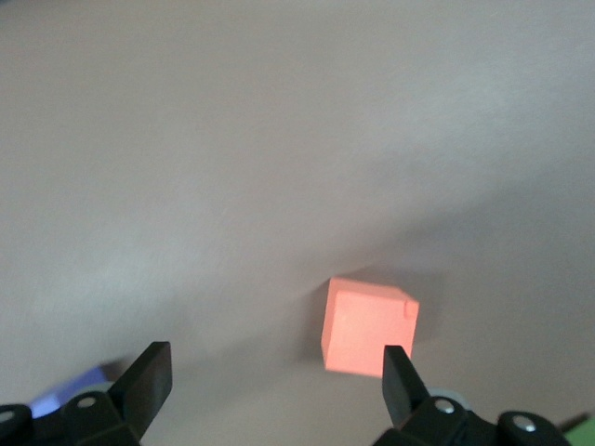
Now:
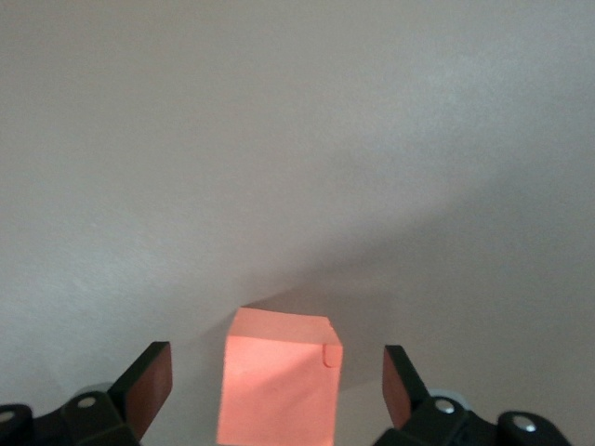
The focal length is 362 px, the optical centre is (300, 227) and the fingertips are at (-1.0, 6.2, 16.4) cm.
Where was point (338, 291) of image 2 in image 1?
[406, 267]
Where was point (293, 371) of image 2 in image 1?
[382, 320]
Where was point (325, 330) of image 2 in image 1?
[401, 294]
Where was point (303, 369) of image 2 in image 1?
[389, 319]
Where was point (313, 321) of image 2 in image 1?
[390, 289]
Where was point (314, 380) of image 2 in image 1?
[397, 327]
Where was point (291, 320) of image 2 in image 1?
[373, 287]
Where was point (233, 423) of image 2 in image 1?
[337, 353]
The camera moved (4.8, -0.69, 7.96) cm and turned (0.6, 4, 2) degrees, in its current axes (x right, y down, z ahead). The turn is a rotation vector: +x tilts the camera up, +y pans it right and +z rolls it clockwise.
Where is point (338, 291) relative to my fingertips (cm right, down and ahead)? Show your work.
Same point in image 1: (406, 267)
Lens distortion: small
Corrected for the turn = (406, 267) rotated by (-0.6, -4, -2) degrees = (381, 267)
Disparity in x = 381 − 338 = 43 px
Pixels from centre = 381 − 300 = 81 px
Depth = (focal length × move right − pixels from centre × move ahead) / disparity = (362 × 4.8 − 81 × 7.96) / 43 = (1737.6 − 644.76) / 43 = 1092.84 / 43 = 25.4 cm
Right of the camera = (x − centre x) × depth / focal length = (338 − 300) × 25.4 / 362 = 2.7 cm
Down from the camera = (y − centre y) × depth / focal length = (291 − 227) × 25.4 / 362 = 4.5 cm
From the fingertips = (right, down, depth) − fingertips = (2.7, 4.5, 25.4) − (-1.0, 6.2, 16.4) = (3.7, -1.7, 9.0) cm
Would the fingertips close on that exact spot? no
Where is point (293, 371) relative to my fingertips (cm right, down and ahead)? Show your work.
Same point in image 1: (382, 320)
Lens distortion: small
Corrected for the turn = (382, 320) rotated by (-0.6, -4, -2) degrees = (359, 320)
Disparity in x = 359 − 293 = 66 px
Pixels from centre = 359 − 300 = 59 px
Depth = (focal length × move right − pixels from centre × move ahead) / disparity = (362 × 4.8 − 59 × 7.96) / 66 = (1737.6 − 469.64) / 66 = 1267.96 / 66 = 19.2 cm
Right of the camera = (x − centre x) × depth / focal length = (293 − 300) × 19.2 / 362 = -0.4 cm
Down from the camera = (y − centre y) × depth / focal length = (371 − 227) × 19.2 / 362 = 7.6 cm
From the fingertips = (right, down, depth) − fingertips = (-0.4, 7.6, 19.2) − (-1.0, 6.2, 16.4) = (0.6, 1.4, 2.8) cm
Would the fingertips close on that exact spot? no
